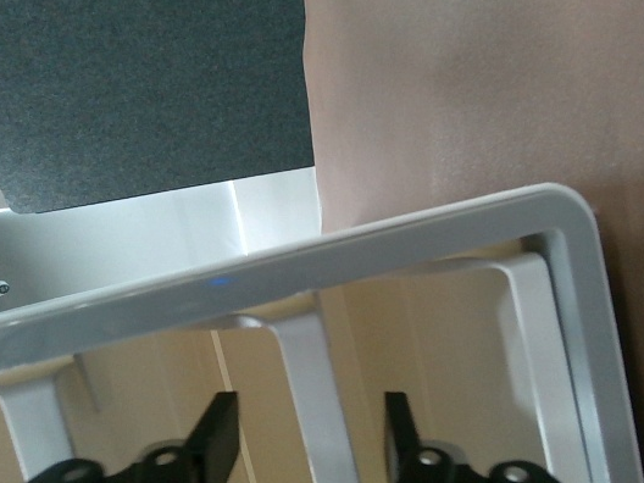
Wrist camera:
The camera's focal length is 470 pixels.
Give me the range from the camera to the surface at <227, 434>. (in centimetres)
Roughly 14.2 centimetres from the viewpoint.
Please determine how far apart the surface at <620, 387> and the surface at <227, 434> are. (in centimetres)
Looks like 11.6 centimetres.
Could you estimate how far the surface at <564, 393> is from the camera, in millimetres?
I'd estimate 133 millimetres.
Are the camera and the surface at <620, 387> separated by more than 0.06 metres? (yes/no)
yes
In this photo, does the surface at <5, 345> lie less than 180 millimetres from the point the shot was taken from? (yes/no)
yes
